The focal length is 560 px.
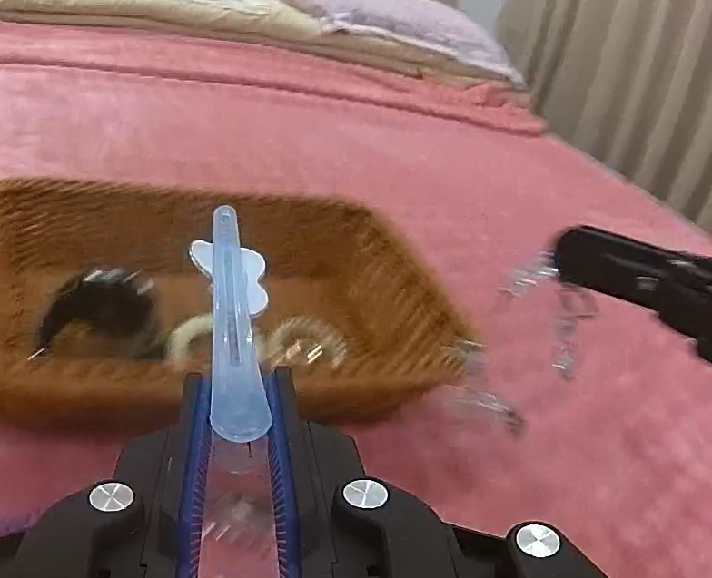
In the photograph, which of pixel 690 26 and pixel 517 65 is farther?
pixel 517 65

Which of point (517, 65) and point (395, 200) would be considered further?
point (517, 65)

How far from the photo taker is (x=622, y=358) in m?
0.494

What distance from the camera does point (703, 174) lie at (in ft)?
5.404

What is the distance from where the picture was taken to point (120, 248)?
0.355 meters

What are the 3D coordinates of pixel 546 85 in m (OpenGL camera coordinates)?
(0.874, 0.865, -2.262)

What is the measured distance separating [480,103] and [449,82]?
0.105 metres

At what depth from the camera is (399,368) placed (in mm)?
280

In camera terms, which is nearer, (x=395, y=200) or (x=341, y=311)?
(x=341, y=311)

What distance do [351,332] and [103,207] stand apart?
19.0 centimetres

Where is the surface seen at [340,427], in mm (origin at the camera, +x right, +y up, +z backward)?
(-7, -79, -314)

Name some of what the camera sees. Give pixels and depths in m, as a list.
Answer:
- pale blue hair clip (232, 322): 0.132 m

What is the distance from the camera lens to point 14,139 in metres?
0.506

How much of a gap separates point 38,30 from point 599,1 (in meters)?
2.034

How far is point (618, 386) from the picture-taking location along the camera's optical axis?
447mm

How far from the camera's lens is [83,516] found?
68 mm

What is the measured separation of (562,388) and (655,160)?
5.697 ft

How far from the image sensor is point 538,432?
36.6 cm
